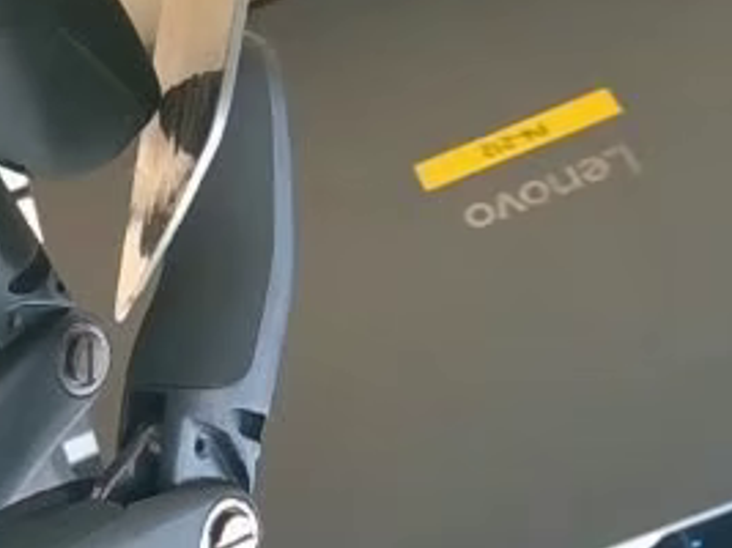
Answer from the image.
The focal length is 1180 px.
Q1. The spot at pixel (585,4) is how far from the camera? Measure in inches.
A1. 17.7

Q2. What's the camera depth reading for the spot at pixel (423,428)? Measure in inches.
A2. 15.2

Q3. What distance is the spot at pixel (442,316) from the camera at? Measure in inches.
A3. 15.9

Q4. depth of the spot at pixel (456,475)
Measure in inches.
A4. 14.9

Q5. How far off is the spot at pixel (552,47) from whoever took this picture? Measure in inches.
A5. 17.4

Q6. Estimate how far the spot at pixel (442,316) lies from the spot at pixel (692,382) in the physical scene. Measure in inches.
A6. 3.1

